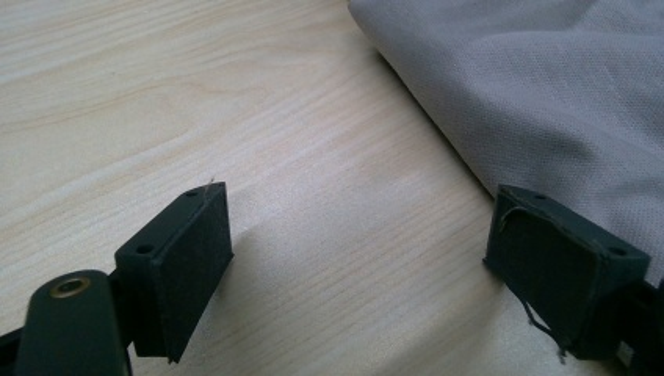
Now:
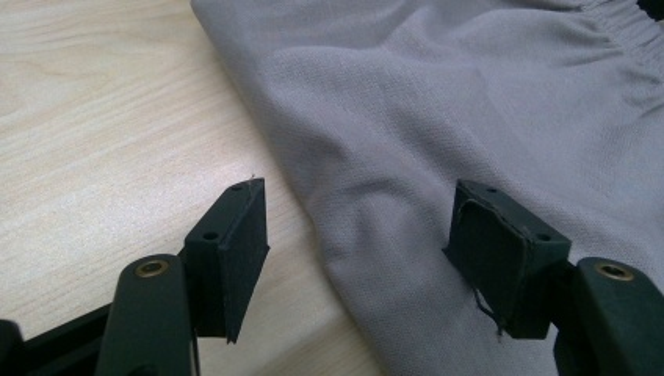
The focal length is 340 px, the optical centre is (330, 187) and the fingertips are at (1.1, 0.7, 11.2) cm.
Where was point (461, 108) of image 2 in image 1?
out of view
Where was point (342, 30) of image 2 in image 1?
[524, 15]
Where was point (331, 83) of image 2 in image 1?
[544, 72]
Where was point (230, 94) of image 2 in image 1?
[394, 99]
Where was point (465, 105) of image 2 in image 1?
out of view
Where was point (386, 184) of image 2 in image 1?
[648, 185]
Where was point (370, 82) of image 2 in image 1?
[596, 65]
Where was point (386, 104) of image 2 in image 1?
[618, 90]
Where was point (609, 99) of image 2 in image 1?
out of view
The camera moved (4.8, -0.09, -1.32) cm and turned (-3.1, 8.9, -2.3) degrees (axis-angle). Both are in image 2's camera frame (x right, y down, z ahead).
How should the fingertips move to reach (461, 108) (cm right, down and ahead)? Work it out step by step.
Same point in image 1: out of view, so can't triangulate
Depth ≈ 10.8 cm
Right of the camera = (x - centre x) × depth / focal length = (461 - 330) × 10.8 / 340 = 4.2 cm
Down from the camera = (y - centre y) × depth / focal length = (108 - 187) × 10.8 / 340 = -2.5 cm
From the fingertips = (right, down, depth) - fingertips = (4.2, -2.5, 10.8) - (1.1, 0.7, 11.2) = (3.1, -3.2, -0.4) cm
Between the fingers? no
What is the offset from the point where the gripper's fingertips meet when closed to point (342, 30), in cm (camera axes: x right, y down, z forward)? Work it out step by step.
Same point in image 1: (524, 15)
Lens distortion: small
Corrected for the turn = (524, 15) rotated by (3.1, -8.9, 2.3) degrees = (470, 12)
Disparity in x = 470 - 342 = 128 px
Pixels from centre = 470 - 330 = 140 px
Depth = (focal length × move right - pixels from centre × move ahead) / disparity = (340 × 4.8 - 140 × (-1.32)) / 128 = (1632 - (-184.8)) / 128 = 1816.8 / 128 = 14.2 cm
Right of the camera = (x - centre x) × depth / focal length = (342 - 330) × 14.2 / 340 = 0.5 cm
Down from the camera = (y - centre y) × depth / focal length = (30 - 187) × 14.2 / 340 = -6.6 cm
From the fingertips = (right, down, depth) - fingertips = (0.5, -6.6, 14.2) - (1.1, 0.7, 11.2) = (-0.6, -7.3, 3.0) cm
Between the fingers? no
